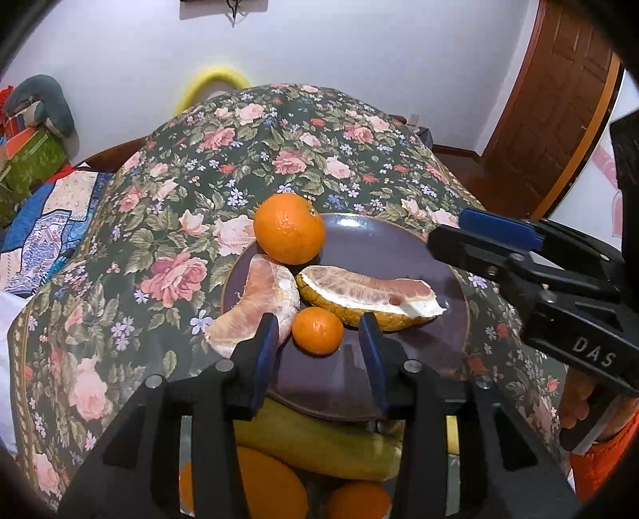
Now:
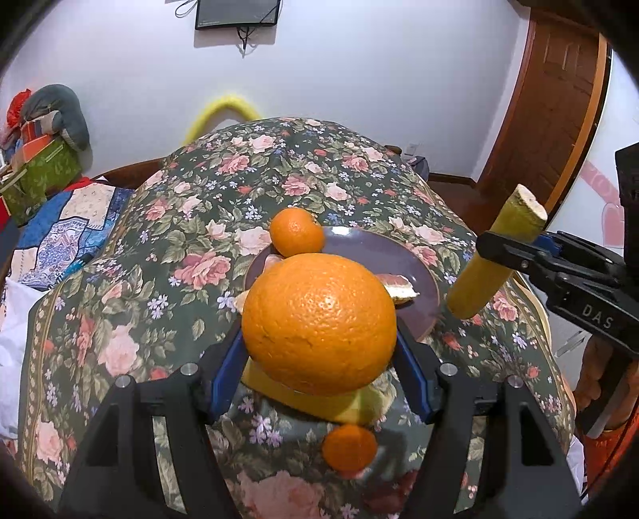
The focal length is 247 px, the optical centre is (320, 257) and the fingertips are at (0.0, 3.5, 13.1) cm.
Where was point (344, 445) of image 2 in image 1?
[354, 508]
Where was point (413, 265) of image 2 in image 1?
[434, 264]
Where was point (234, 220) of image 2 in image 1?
[214, 208]
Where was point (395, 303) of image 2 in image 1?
[417, 323]
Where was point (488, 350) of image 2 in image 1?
[513, 369]
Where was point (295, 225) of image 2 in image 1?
[286, 219]
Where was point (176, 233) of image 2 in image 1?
[143, 232]
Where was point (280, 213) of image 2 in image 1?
[268, 201]
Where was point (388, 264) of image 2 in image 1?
[405, 264]
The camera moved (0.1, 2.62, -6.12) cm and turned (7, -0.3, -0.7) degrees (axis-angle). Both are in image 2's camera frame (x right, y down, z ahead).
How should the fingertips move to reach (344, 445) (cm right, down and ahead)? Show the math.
Same point in image 1: (354, 508)
Lens distortion: too large to triangulate
Estimated depth ≈ 12.3 cm
Right of the camera ≈ 1.5 cm
Down from the camera ≈ 12.0 cm
From the fingertips = (right, down, depth) - fingertips = (1.5, 12.0, 12.3) - (0.0, 3.5, 13.1) = (1.5, 8.5, -0.8) cm
Is that point where the fingertips would close? no
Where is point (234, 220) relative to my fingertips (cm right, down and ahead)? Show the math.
Same point in image 1: (214, 208)
Lens distortion: too large to triangulate
Estimated depth ≈ 32.0 cm
Right of the camera ≈ -11.7 cm
Down from the camera ≈ -5.0 cm
From the fingertips = (right, down, depth) - fingertips = (-11.7, -5.0, 32.0) - (0.0, 3.5, 13.1) = (-11.7, -8.5, 18.9) cm
Is that point where the fingertips would close? no
